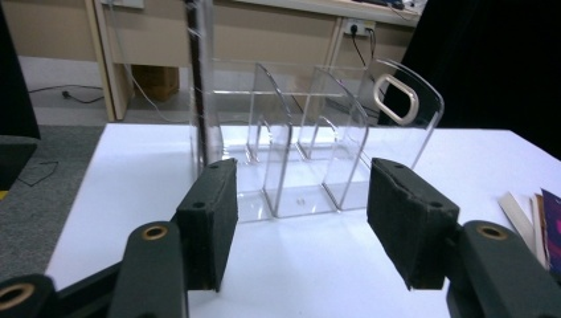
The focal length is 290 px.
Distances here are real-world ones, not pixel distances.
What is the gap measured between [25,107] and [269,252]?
1.271 m

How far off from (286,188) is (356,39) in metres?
1.505

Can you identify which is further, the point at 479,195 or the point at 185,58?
the point at 185,58

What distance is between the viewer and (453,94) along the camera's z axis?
144.3 cm

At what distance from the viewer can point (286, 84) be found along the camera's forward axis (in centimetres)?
36.3

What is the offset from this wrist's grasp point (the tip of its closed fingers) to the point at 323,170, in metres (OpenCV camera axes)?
(0.051, 0.007, 0.283)

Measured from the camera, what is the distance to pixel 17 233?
95.0 cm

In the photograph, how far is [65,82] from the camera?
1.814m

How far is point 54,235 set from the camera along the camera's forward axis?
97.0 centimetres

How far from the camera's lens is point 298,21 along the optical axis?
1.490m

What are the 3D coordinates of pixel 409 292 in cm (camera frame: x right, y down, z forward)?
(12.1, 12.4, 26.6)

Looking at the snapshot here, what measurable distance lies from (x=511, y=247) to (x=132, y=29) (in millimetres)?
1587

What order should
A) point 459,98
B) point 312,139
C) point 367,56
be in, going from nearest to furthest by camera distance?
point 312,139 → point 459,98 → point 367,56

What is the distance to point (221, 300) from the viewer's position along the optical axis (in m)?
0.231

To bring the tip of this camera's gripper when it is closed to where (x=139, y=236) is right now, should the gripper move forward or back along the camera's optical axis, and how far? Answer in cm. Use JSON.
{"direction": "back", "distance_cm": 4.8}

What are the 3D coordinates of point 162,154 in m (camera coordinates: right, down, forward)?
(-0.152, -0.007, 0.369)

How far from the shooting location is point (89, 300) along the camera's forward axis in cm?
6.0

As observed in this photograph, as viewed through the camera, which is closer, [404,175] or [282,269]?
[404,175]

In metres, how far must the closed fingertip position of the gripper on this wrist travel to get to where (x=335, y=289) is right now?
0.183

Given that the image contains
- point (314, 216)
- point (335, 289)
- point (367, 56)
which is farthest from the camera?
point (367, 56)

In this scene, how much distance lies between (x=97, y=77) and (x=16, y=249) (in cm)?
140.5

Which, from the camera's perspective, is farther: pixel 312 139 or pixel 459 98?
pixel 459 98

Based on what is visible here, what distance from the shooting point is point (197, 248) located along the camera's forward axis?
0.239 feet

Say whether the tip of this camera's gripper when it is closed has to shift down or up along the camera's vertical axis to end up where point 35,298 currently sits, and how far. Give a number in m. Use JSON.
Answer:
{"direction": "down", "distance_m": 0.018}

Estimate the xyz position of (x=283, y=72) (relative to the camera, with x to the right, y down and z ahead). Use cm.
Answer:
(0.5, -10.8, 35.5)

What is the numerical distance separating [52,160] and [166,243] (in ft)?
5.025
